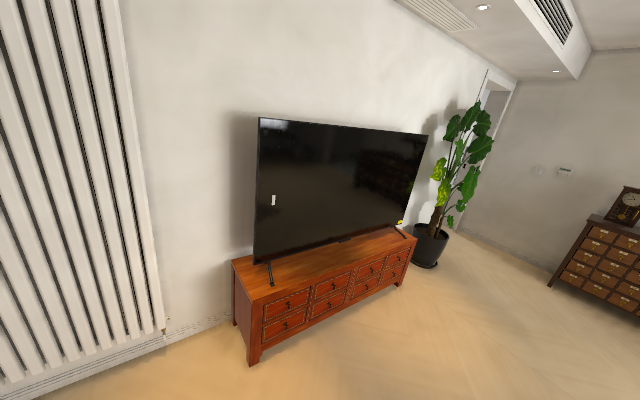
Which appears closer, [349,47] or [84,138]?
[84,138]

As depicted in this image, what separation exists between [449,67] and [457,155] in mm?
803

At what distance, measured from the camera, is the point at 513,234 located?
3220mm

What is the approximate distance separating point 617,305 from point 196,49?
409.5 cm

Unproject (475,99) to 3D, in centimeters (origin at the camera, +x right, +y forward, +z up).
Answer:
(174.7, 256.2, 112.9)

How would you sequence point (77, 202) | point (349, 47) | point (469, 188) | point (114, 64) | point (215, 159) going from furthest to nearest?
point (469, 188) > point (349, 47) > point (215, 159) > point (77, 202) > point (114, 64)

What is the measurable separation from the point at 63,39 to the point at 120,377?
5.329 feet

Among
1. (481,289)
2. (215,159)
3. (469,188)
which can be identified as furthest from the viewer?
(481,289)

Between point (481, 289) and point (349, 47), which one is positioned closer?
point (349, 47)

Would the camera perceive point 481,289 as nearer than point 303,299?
No

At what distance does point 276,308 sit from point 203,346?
0.608 metres

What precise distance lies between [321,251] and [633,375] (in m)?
2.572

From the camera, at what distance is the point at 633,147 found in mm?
2345

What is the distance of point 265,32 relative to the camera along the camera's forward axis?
112.6cm

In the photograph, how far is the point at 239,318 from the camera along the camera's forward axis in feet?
4.935

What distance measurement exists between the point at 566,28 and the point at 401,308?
2.698 meters

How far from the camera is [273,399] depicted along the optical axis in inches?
50.35

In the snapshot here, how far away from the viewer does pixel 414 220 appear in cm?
283.3

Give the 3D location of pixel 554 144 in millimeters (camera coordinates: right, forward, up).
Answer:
(2879, 2799, 681)

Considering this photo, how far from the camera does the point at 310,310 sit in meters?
1.558

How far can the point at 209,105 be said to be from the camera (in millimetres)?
1107

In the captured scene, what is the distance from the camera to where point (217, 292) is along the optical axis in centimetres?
155.0

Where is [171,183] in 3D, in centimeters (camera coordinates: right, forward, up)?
(-74.3, 114.1, 8.3)
